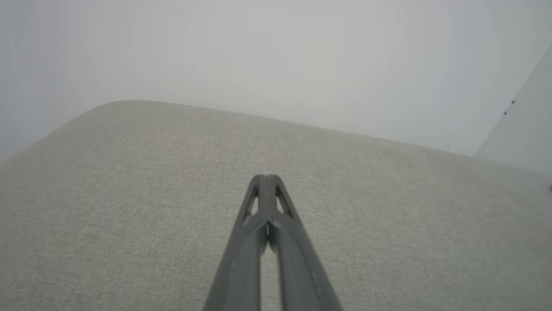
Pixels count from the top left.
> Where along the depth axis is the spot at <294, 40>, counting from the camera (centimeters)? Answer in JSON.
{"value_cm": 57.1}
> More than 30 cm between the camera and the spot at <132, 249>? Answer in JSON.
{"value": false}
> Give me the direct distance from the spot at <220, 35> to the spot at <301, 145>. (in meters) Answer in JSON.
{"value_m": 0.368}
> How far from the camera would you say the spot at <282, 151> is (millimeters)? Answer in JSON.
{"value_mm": 358}
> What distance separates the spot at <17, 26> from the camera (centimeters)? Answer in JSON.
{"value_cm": 51.0}
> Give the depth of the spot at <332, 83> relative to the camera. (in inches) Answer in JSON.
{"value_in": 25.1}
